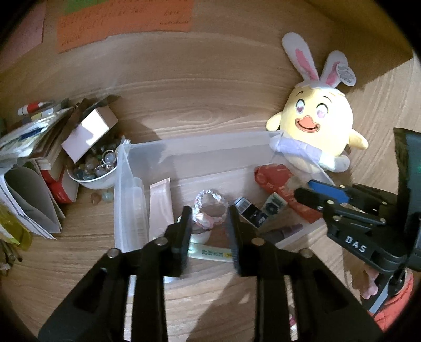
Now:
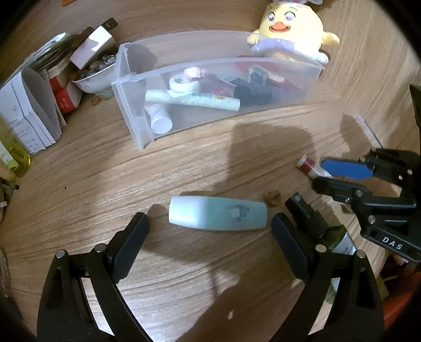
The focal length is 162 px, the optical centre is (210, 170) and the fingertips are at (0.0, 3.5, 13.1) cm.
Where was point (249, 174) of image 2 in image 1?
[245, 325]
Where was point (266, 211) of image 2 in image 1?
out of view
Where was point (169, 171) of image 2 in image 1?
[177, 320]
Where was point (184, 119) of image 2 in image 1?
[193, 273]
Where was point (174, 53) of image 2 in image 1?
[186, 161]
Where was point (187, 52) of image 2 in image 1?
[201, 159]
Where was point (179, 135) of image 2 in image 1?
[187, 287]
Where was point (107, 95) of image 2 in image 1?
[108, 198]
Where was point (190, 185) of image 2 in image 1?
[195, 333]
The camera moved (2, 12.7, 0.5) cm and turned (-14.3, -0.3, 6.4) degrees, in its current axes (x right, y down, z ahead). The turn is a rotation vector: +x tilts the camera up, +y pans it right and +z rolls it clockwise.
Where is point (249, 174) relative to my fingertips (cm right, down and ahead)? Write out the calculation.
Same point in image 1: (245, 325)
Lens distortion: too large to triangulate
Depth by eye ≈ 14.3 cm
Right of the camera = (x − centre x) × depth / focal length = (249 − 210) × 14.3 / 162 = 3.4 cm
Down from the camera = (y − centre y) × depth / focal length = (174 − 170) × 14.3 / 162 = 0.4 cm
Offset = (right, down, depth) − fingertips = (3.4, 0.4, 14.3) − (0.0, 3.5, 13.1) = (3.4, -3.1, 1.2) cm
Between the fingers? no
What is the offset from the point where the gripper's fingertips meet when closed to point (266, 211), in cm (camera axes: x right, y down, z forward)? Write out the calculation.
Same point in image 1: out of view, so can't triangulate
Depth by eye ≈ 11.3 cm
Right of the camera ≈ 4.2 cm
Down from the camera ≈ 3.1 cm
Offset = (right, down, depth) − fingertips = (4.2, 3.1, 11.3) − (0.0, 3.5, 13.1) = (4.2, -0.4, -1.8) cm
Between the fingers? maybe
